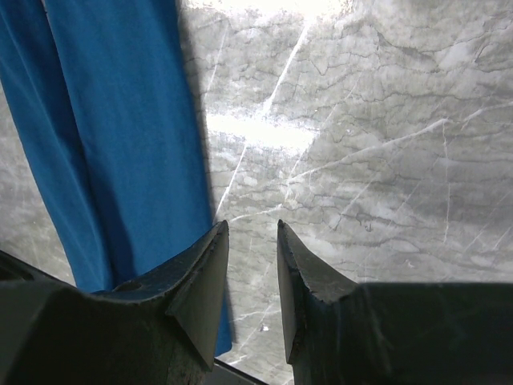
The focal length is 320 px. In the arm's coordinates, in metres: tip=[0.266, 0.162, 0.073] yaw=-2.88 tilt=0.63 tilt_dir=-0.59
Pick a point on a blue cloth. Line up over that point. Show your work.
Blue cloth: pixel (94, 83)
Where the gripper would land: (297, 183)
Error right in the picture ≈ -0.159 m
Error up in the picture ≈ 0.057 m
Picture right, in the arm's axes = (cos(yaw), sin(yaw)) = (cos(-2.88), sin(-2.88)) = (-0.966, -0.259)
Picture up, in the arm's axes = (-sin(yaw), cos(yaw)) = (0.259, -0.966)
Move = error right × picture right + error up × picture up = -0.159 × (-0.966, -0.259) + 0.057 × (0.259, -0.966) = (0.168, -0.014) m
New position = tip + move = (0.266, 0.162) + (0.168, -0.014) = (0.434, 0.148) m
Length of the move = √(0.168² + (-0.014)²) = 0.169 m
Lined up already (within 0.02 m)? 0.169 ≥ 0.02, so no
